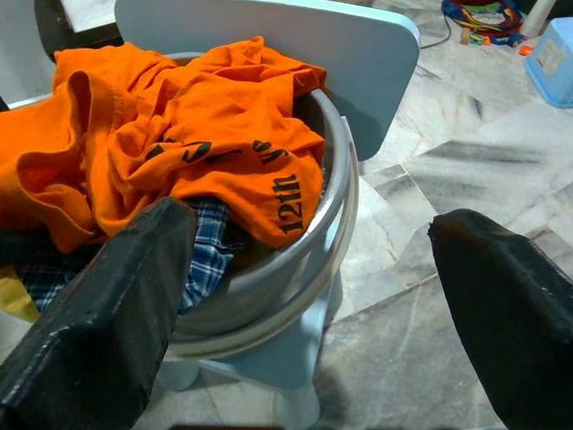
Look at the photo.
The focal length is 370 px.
Which sits in front relative to the camera, pixel [331, 85] or pixel [165, 187]? Return JSON. -> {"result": "pixel [165, 187]"}
What's the camera's distance to pixel [517, 407] in mm? Return JSON. -> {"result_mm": 69}
Which of pixel [500, 181] and pixel [26, 251] is at the greater distance from the camera? Return JSON. -> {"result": "pixel [500, 181]"}
Need the farther of pixel [486, 266] and pixel [246, 163] from the camera. Return JSON. -> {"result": "pixel [246, 163]"}
How far do you reckon pixel [486, 266] is from pixel [517, 407] in mm? Return JSON. -> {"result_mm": 27}
